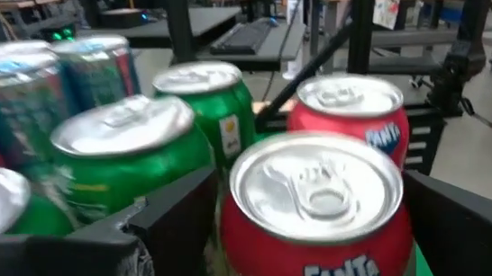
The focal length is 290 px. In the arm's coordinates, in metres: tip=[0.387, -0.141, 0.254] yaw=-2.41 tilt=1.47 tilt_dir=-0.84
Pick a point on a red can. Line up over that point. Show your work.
Red can: pixel (319, 210)
Spot straight below the gripper: (307, 183)
Offset right in the picture ≈ 0.001 m
Offset up in the picture ≈ -0.028 m
Picture right, in the arm's axes = (cos(yaw), sin(yaw)) = (cos(-2.41), sin(-2.41)) = (-0.744, -0.668)
Picture up, in the arm's axes = (-sin(yaw), cos(yaw)) = (0.668, -0.744)
Move = offset right × picture right + offset up × picture up = 0.001 × (-0.744, -0.668) + (-0.028) × (0.668, -0.744) = (-0.019, 0.020) m
New position = tip + move = (0.387, -0.141) + (-0.019, 0.020) = (0.368, -0.121) m
Length of the move = √((-0.019)² + 0.020²) = 0.028 m
Lined up to begin with (within 0.02 m)? 0.028 ≥ 0.02, so no
